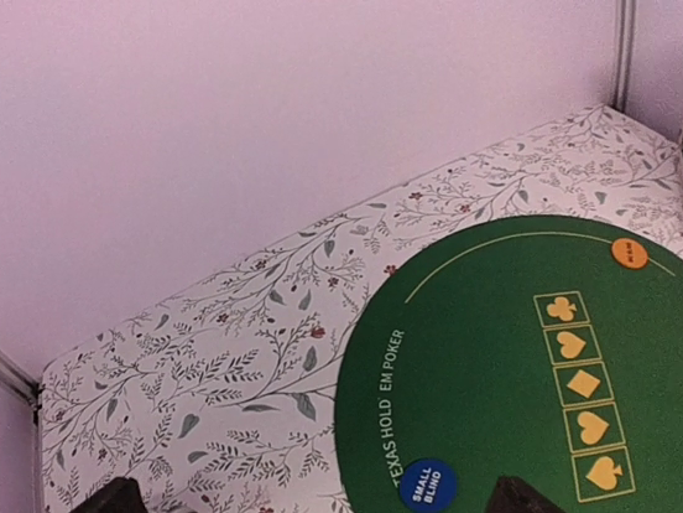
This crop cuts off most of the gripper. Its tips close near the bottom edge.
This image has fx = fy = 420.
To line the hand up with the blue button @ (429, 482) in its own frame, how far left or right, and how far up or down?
Go 9.6 centimeters to the right and 19.6 centimeters down.
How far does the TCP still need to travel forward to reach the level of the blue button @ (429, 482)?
16.0 centimeters or so.
